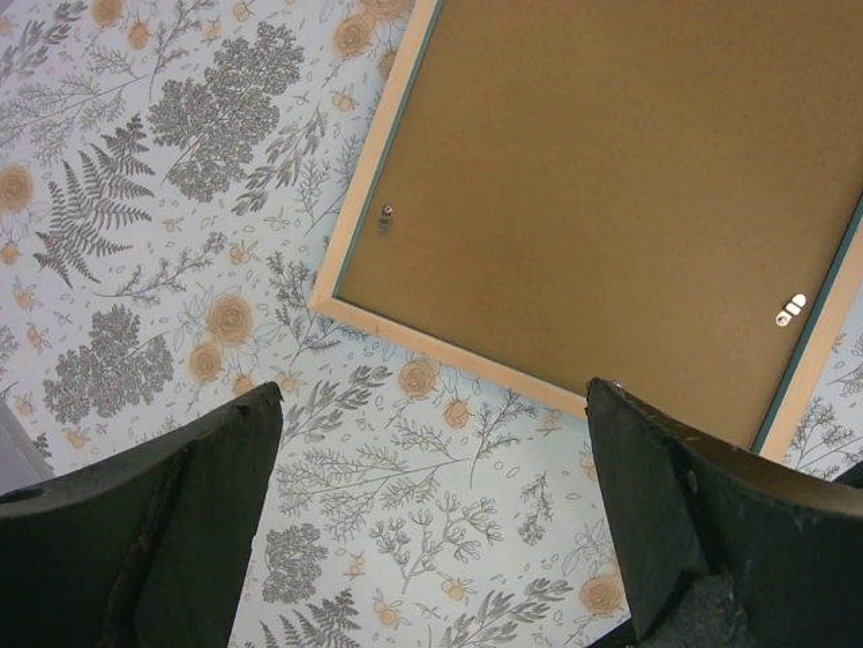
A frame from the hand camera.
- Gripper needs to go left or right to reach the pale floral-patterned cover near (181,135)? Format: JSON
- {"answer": "left"}
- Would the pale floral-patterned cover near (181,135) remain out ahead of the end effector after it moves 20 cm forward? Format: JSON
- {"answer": true}
